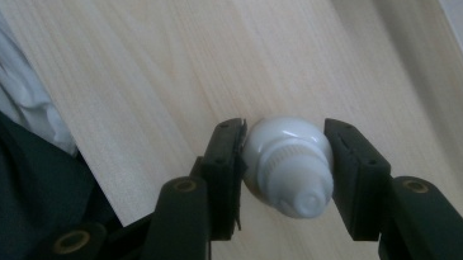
The glossy white cap is roughly 2.7 cm across.
